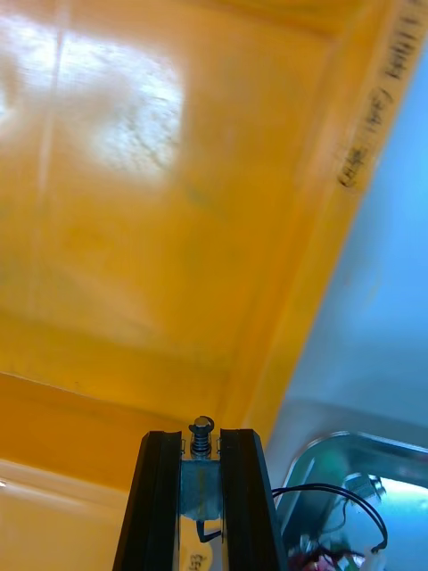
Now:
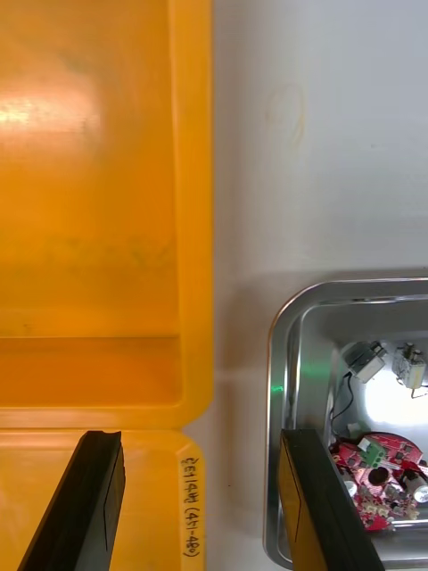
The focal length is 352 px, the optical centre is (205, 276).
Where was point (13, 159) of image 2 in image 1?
[118, 251]
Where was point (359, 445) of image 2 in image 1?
[337, 561]
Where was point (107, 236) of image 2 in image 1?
[176, 333]
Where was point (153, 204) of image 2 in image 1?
[225, 320]
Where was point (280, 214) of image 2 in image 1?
[330, 357]
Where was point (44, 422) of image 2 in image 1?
[85, 493]
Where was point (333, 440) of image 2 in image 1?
[314, 547]
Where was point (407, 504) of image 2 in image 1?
out of view
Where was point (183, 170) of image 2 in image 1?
[279, 349]
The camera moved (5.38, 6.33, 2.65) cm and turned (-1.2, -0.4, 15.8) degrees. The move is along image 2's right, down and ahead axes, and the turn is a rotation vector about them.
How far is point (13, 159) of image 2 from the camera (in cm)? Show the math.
Match in image 1: (118, 251)
Lens distortion: small
Without the rotation = (118, 251) rotated by (1.2, 0.4, -15.8) degrees = (116, 268)
Parallax in y = 268 - 159 = 109 px
Pixels from centre = 268 - 276 = -8 px
Depth = (focal length × move down - pixels from centre × move ahead) / parallax = (352 × 6.33 - (-8) × 2.65) / 109 = (2228.16 - (-21.2)) / 109 = 2249.36 / 109 = 20.6 cm
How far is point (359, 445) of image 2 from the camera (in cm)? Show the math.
Match in image 1: (337, 561)
Lens distortion: small
Without the rotation = (337, 561) rotated by (1.2, 0.4, -15.8) degrees = (409, 504)
Parallax in y = 504 - 445 = 59 px
Pixels from centre = 504 - 276 = 228 px
Depth = (focal length × move down - pixels from centre × move ahead) / parallax = (352 × 6.33 - 228 × 2.65) / 59 = (2228.16 - 604.2) / 59 = 1623.96 / 59 = 27.5 cm
